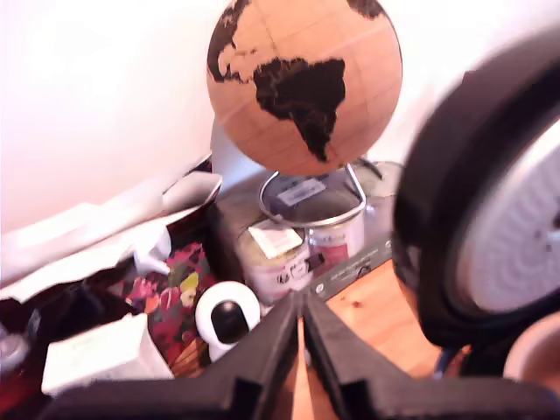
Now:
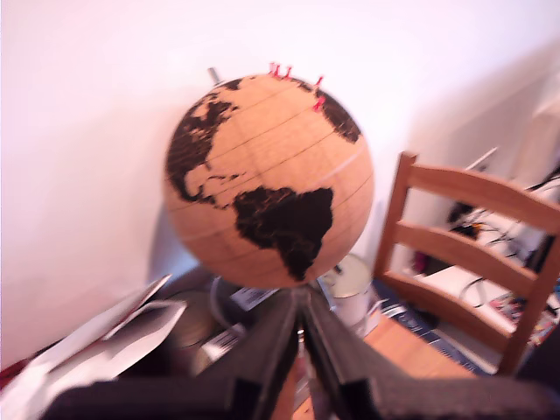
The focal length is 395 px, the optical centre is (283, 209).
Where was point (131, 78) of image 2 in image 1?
out of view
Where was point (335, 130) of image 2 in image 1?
[351, 6]
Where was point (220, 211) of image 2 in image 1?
[243, 86]
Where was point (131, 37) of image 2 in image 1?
out of view
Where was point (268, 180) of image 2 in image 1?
[282, 51]
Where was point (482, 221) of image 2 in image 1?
out of view
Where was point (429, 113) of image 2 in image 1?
[508, 32]
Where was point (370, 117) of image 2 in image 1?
[433, 34]
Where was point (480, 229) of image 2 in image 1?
out of view
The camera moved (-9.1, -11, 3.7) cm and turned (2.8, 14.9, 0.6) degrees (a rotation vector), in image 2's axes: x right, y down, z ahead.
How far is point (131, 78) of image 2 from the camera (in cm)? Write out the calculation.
Match in image 1: out of view, so can't triangulate
Depth ≈ 42.8 cm
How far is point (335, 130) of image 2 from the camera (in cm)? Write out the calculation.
Match in image 1: (351, 6)
Lens distortion: small
Without the rotation = (351, 6) rotated by (-2.8, -14.9, -0.6) degrees = (245, 32)
Parallax in y = 32 - 130 = -98 px
Pixels from centre = 32 - 209 = -177 px
Depth = (focal length · move down - pixels from centre · move ahead) / parallax = (395 · (-11) - (-177) · 3.7) / (-98) = (-4345 - (-654.9)) / (-98) = -3690.1 / (-98) = 37.7 cm
